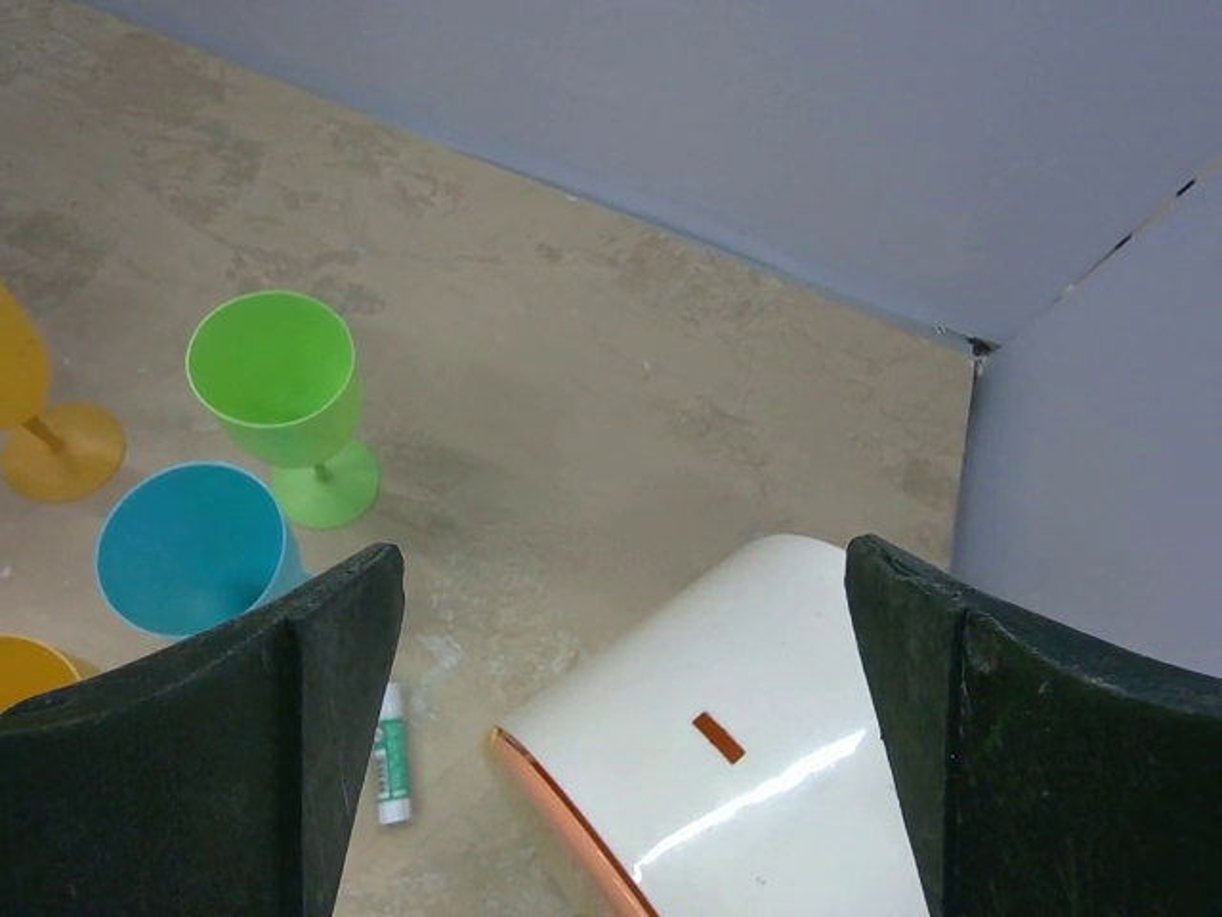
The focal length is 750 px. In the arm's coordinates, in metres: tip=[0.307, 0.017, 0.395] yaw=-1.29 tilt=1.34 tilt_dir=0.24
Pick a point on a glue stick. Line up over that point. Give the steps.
Glue stick: pixel (396, 753)
Spot straight below the gripper: (540, 696)
Gap right in the picture ≈ -0.074 m
Gap up in the picture ≈ -0.011 m
Picture right, in the arm's axes = (cos(yaw), sin(yaw)) = (cos(-1.29), sin(-1.29)) = (0.277, -0.961)
Picture up, in the arm's axes = (-sin(yaw), cos(yaw)) = (0.961, 0.277)
Move = gap right × picture right + gap up × picture up = -0.074 × (0.277, -0.961) + (-0.011) × (0.961, 0.277) = (-0.031, 0.068) m
New position = tip + move = (0.307, 0.017) + (-0.031, 0.068) = (0.276, 0.085) m
Length of the move = √((-0.031)² + 0.068²) = 0.075 m
Lined up to begin with (within 0.02 m)? 0.075 ≥ 0.02, so no
